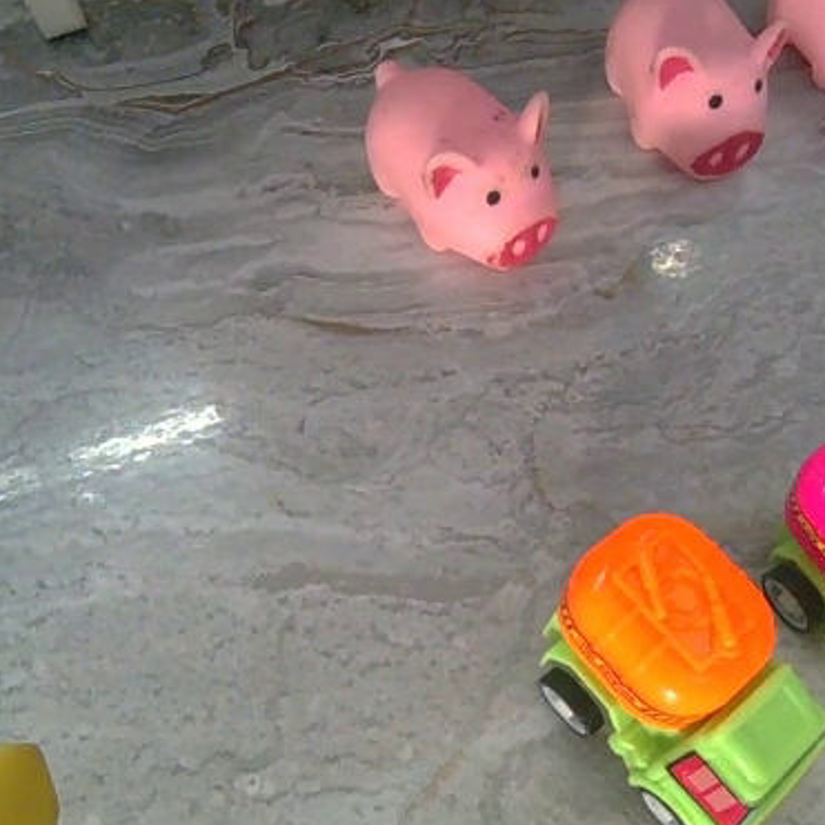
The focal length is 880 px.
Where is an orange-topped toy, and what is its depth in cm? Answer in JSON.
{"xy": [661, 634], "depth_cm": 12.4}
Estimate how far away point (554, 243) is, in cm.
19.8
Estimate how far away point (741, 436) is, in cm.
17.7
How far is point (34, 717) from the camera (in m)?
0.15
